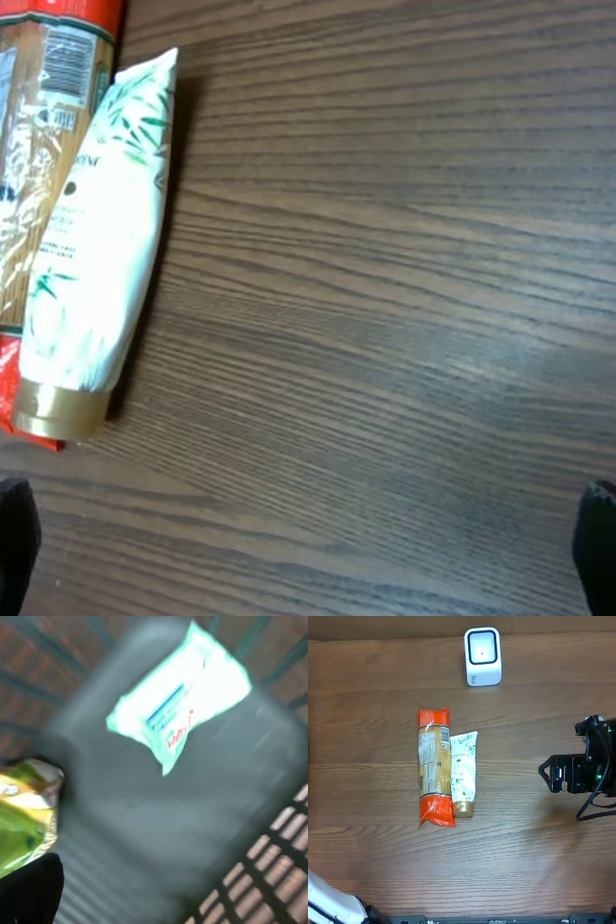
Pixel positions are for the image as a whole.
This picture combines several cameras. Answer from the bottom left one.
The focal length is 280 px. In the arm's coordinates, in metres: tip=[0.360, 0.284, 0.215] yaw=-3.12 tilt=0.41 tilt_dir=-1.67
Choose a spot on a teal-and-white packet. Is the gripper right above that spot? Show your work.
Teal-and-white packet: at (174, 693)
Where the gripper would land: (182, 795)
Offset right in the image: about -0.008 m
Offset up in the image: about 0.098 m
Image right, in the arm's axes = (cos(yaw), sin(yaw)) = (cos(-3.12), sin(-3.12)) = (-1.000, -0.022)
Image up, in the arm's axes = (-sin(yaw), cos(yaw)) = (0.022, -1.000)
Move = offset right * image right + offset up * image up = -0.008 * (-1.000, -0.022) + 0.098 * (0.022, -1.000) = (0.010, -0.098) m
Goal = tip + move = (0.360, 0.284) + (0.010, -0.098) = (0.370, 0.186) m
Length of the move = sqrt(0.010^2 + (-0.098)^2) = 0.099 m
Lined up (within 0.02 m)? 0.099 >= 0.02, so no
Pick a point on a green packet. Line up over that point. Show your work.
Green packet: at (4, 826)
Where the gripper would land: (182, 795)
Offset right in the image: about -0.160 m
Offset up in the image: about -0.024 m
Image right, in the arm's axes = (cos(yaw), sin(yaw)) = (cos(-3.12), sin(-3.12)) = (-1.000, -0.022)
Image up, in the arm's axes = (-sin(yaw), cos(yaw)) = (0.022, -1.000)
Move = offset right * image right + offset up * image up = -0.160 * (-1.000, -0.022) + (-0.024) * (0.022, -1.000) = (0.159, 0.028) m
Goal = tip + move = (0.360, 0.284) + (0.159, 0.028) = (0.519, 0.312) m
Length of the move = sqrt(0.159^2 + 0.028^2) = 0.161 m
Already lined up (within 0.02 m)? 0.161 >= 0.02, so no
